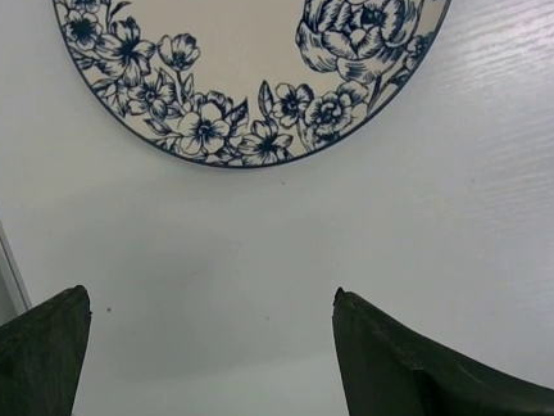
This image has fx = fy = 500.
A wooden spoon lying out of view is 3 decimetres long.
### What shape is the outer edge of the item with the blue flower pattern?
Rounded, like a circle

### Along the viewing direction, how far away is the floral plate near <254, 8>?
roughly 284 mm

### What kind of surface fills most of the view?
A smooth white or pale grey surface

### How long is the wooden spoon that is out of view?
3 decimetres

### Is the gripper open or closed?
The gripper is open, with a wide gap between its two fingers.

